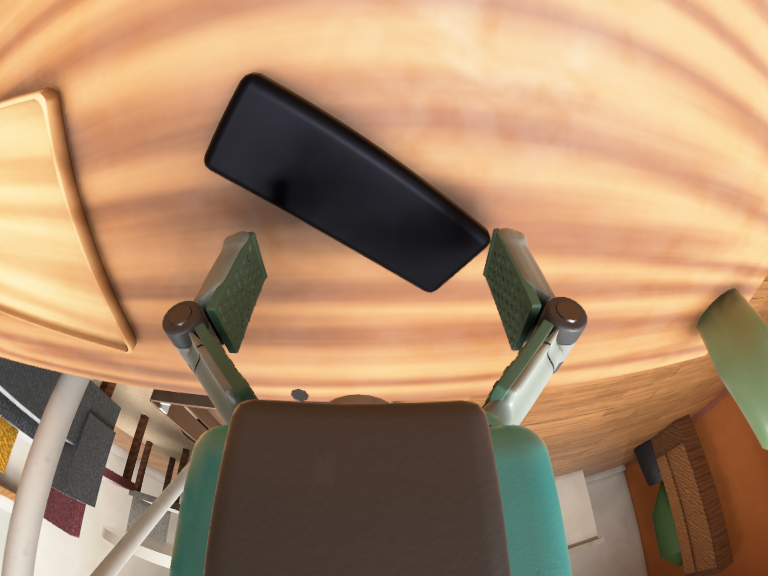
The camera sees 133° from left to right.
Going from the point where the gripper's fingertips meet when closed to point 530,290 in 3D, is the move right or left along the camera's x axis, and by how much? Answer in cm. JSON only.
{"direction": "right", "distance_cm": 5.2}

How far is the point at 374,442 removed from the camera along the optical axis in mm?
33

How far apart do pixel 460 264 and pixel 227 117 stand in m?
0.130

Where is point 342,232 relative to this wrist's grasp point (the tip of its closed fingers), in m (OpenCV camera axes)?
(-0.015, -0.011, 0.017)

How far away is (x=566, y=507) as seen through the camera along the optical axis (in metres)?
2.584

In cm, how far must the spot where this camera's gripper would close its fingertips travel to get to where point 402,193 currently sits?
2.9

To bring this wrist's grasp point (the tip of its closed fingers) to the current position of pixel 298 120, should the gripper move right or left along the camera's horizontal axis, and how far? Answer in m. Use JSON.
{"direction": "left", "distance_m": 0.029}

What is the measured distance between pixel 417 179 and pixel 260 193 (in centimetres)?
7.0

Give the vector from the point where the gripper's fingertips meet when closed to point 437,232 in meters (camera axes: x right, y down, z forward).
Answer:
(0.029, -0.011, 0.018)

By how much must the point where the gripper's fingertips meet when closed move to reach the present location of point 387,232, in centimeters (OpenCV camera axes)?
(0.6, -1.1, 1.8)

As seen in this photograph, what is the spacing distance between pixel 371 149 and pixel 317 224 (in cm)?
4.3

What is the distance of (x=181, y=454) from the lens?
6.541 ft

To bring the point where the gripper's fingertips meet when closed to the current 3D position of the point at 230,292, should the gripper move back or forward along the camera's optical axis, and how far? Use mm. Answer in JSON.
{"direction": "back", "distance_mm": 31}

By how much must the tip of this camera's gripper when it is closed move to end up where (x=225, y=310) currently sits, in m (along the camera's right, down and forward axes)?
(-0.049, 0.023, -0.033)

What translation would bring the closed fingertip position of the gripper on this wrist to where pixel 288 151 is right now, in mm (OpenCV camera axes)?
(-35, -40, -12)

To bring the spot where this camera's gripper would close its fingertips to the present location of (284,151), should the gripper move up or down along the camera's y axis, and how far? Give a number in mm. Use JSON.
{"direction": "up", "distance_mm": 40}

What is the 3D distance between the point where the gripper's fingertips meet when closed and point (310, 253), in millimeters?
56

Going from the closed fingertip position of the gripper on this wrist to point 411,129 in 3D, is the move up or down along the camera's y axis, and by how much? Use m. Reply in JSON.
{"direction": "up", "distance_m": 0.053}

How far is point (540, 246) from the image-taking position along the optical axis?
17.7 centimetres

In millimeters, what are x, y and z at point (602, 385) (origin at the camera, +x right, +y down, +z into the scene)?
(1077, 481, 1339)
